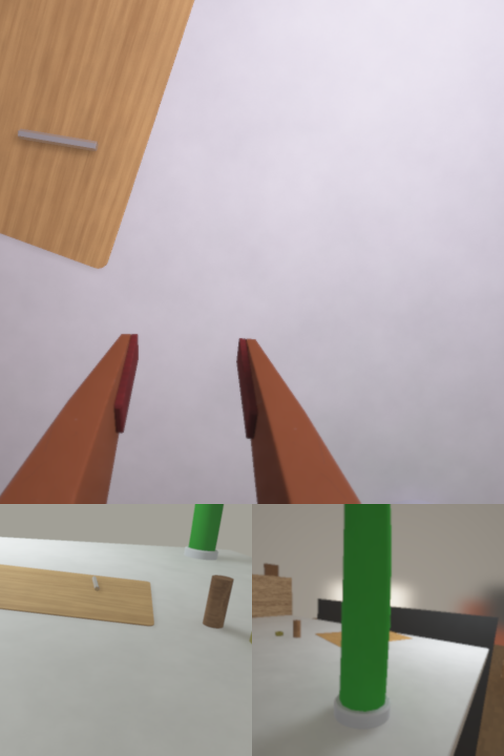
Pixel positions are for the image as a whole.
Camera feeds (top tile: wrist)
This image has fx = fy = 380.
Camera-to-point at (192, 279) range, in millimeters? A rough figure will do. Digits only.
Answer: 328
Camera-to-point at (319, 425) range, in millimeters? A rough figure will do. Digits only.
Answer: 367
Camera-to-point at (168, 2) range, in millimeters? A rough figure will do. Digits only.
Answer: 286
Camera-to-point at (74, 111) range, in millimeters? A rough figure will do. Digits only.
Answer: 290
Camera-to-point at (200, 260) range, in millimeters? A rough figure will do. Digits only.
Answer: 326
